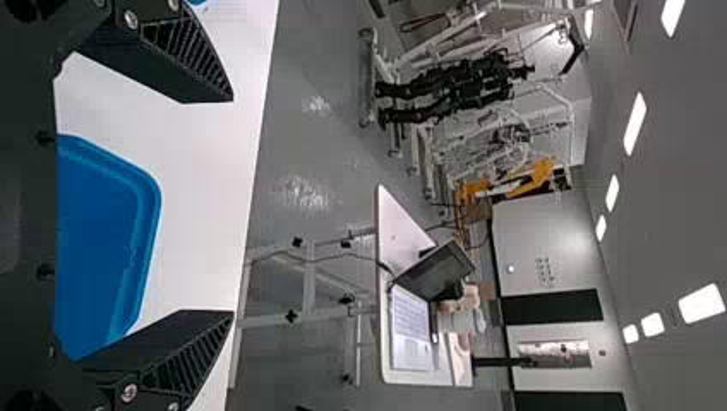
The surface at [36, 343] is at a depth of 0.087 m.
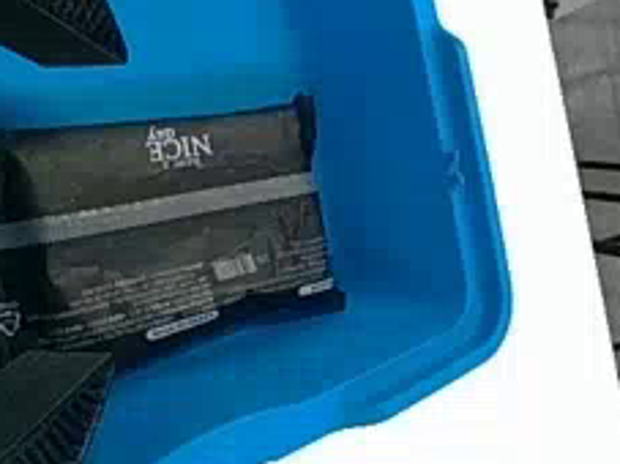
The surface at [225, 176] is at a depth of 0.210 m.
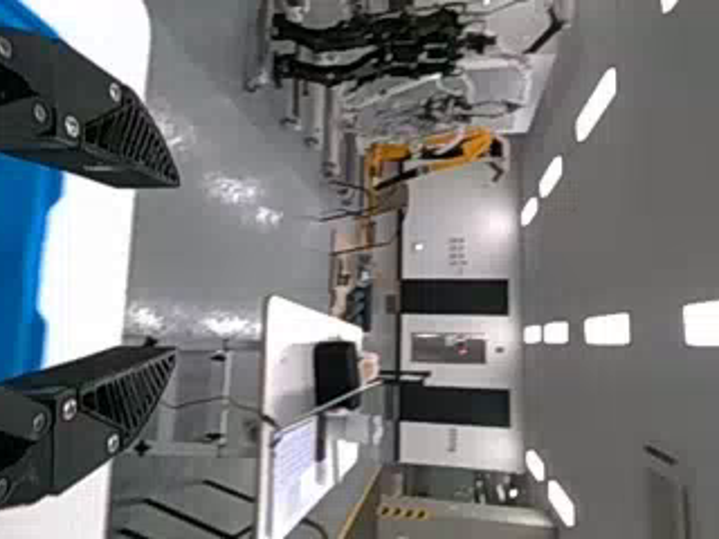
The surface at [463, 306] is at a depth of 9.193 m.
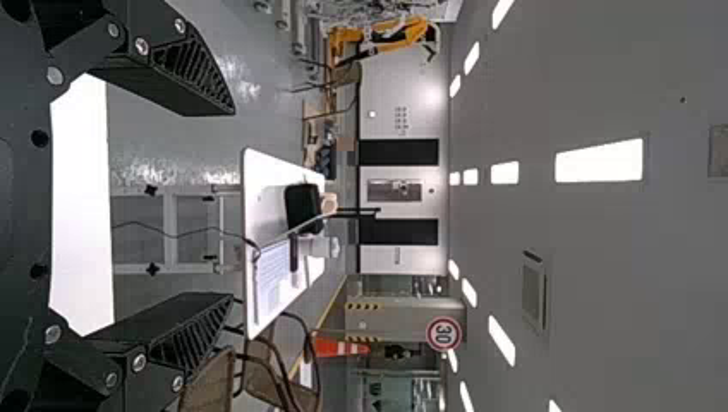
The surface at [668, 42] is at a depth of 2.086 m.
